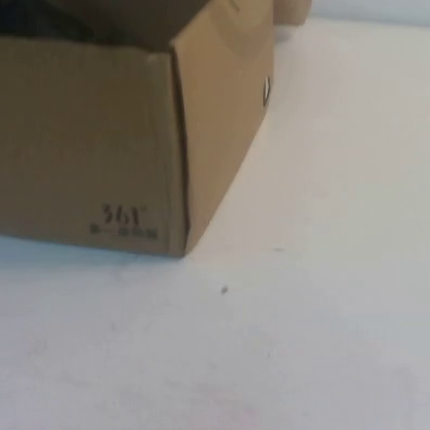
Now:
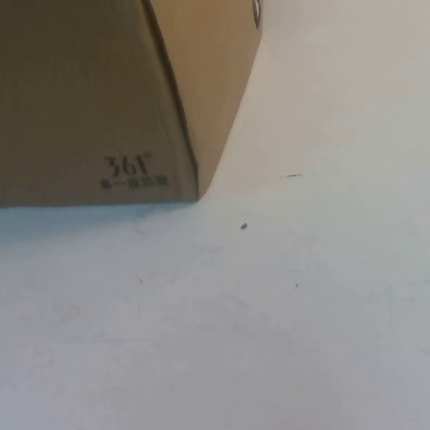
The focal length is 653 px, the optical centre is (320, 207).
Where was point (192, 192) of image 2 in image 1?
[178, 249]
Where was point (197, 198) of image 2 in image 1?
[182, 256]
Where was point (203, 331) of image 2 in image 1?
[168, 388]
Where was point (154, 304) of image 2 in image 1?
[124, 353]
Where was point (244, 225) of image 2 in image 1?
[224, 289]
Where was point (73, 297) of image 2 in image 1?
[46, 334]
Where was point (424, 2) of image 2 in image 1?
[419, 107]
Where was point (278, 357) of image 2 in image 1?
[238, 426]
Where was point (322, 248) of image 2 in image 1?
[295, 324]
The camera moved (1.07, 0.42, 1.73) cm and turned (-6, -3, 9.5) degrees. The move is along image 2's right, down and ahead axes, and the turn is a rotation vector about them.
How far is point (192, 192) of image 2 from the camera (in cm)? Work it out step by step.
Match in image 1: (178, 249)
Lens distortion: small
With the camera's turn undone = (178, 249) rotated by (6, 3, -9.5) degrees = (217, 201)
Shift in x = 217 - 192 = 25 px
Pixels from centre = 217 - 320 = -103 px
Depth = (focal length * move right - pixels from centre * move ahead) / shift = (653 * 1.07 - (-103) * 1.73) / 25 = (698.71 - (-178.19)) / 25 = 876.9 / 25 = 35.1 cm
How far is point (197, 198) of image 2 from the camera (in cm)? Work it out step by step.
Match in image 1: (182, 256)
Lens distortion: small
With the camera's turn undone = (182, 256) rotated by (6, 3, -9.5) degrees = (222, 207)
Shift in x = 222 - 197 = 25 px
Pixels from centre = 222 - 320 = -98 px
Depth = (focal length * move right - pixels from centre * move ahead) / shift = (653 * 1.07 - (-98) * 1.73) / 25 = (698.71 - (-169.54)) / 25 = 868.25 / 25 = 34.7 cm
